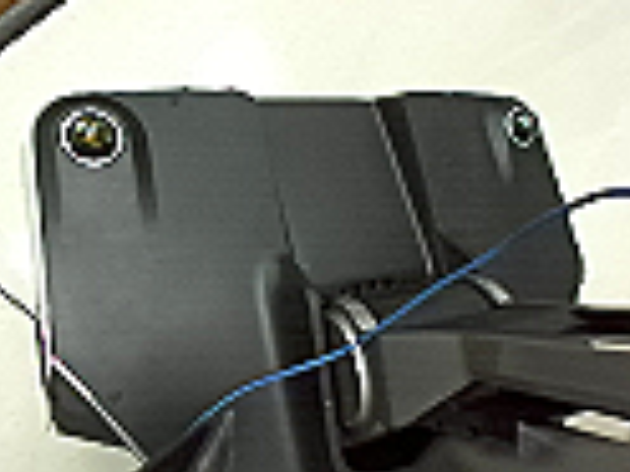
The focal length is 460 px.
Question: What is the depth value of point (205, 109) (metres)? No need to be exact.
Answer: 0.47 m

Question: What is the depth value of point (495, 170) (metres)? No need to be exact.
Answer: 0.61 m

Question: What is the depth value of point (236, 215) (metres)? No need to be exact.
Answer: 0.45 m

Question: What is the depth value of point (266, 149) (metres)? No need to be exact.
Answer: 0.48 m

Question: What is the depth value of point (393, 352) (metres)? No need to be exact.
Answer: 0.35 m

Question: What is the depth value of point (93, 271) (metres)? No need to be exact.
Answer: 0.40 m

